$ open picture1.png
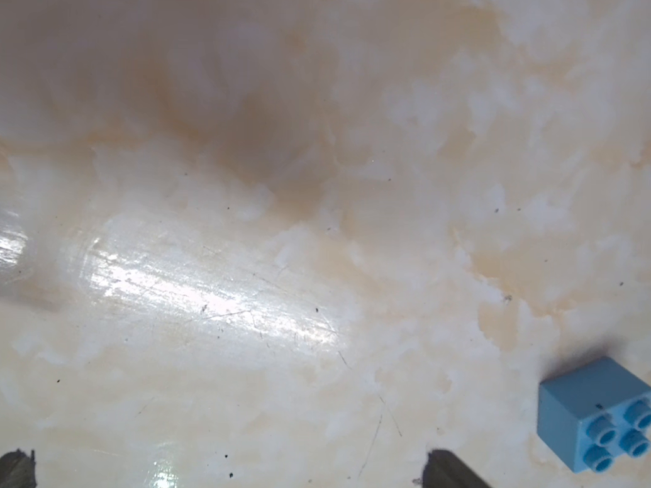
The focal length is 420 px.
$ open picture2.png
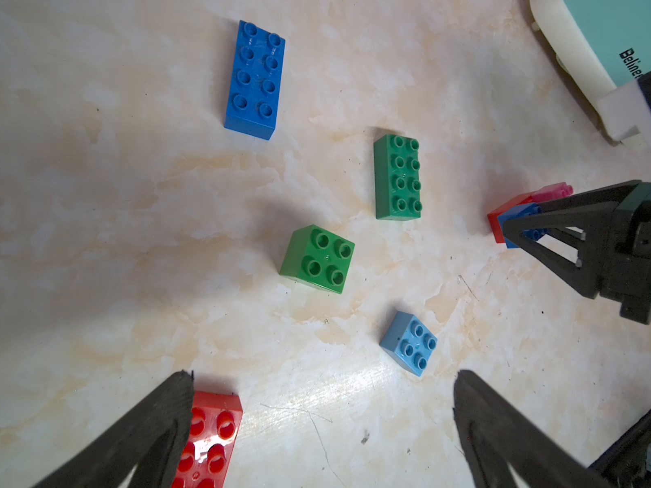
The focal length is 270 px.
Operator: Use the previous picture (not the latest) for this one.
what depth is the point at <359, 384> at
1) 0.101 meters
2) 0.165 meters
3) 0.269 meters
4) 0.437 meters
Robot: 2
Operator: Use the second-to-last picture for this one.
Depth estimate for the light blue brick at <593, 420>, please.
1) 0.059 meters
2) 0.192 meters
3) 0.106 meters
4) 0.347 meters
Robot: 2
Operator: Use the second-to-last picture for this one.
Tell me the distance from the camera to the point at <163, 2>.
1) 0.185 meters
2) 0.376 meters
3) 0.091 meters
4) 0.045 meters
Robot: 3
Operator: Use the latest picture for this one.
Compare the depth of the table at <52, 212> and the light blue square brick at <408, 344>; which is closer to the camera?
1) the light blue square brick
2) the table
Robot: 2
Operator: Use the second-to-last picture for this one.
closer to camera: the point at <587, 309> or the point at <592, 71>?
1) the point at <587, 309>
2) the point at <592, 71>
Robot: 2
